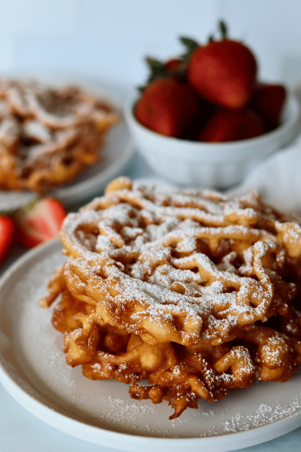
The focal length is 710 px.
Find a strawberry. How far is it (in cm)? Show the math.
Pixel: (223, 73)
Edge pixels: (199, 47), (249, 101)
Apparent size = sqrt((249 - 199)^2 + (101 - 47)^2) = 74 px
Physical size: about 3.6 cm
Depth = focal length * physical size / apparent size = 710 * 3.6 / 74 = 34.5 cm
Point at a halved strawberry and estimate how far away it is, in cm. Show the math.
Pixel: (39, 221)
Edge pixels: (17, 240), (61, 203)
Apparent size = sqrt((61 - 17)^2 + (240 - 203)^2) = 57 px
Physical size: about 2.9 cm
Depth = focal length * physical size / apparent size = 710 * 2.9 / 57 = 36.1 cm
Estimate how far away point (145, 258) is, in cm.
26.5
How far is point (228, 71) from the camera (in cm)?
34.8
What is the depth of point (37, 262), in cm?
31.2
